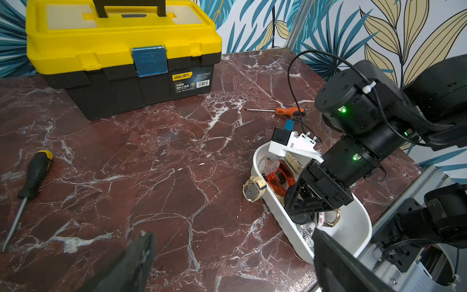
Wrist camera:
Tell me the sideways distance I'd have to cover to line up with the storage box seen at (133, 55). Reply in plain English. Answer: Maybe 196 millimeters left.
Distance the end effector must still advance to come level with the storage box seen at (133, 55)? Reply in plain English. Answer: That'd be 302 millimeters.
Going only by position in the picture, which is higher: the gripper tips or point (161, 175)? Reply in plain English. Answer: In the picture, point (161, 175) appears higher than the gripper tips.
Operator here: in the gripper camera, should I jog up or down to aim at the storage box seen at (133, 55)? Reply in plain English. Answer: Up, toward the storage box seen at (133, 55).
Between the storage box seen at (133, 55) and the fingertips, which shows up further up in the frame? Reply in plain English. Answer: In the frame, the storage box seen at (133, 55) appears further up.
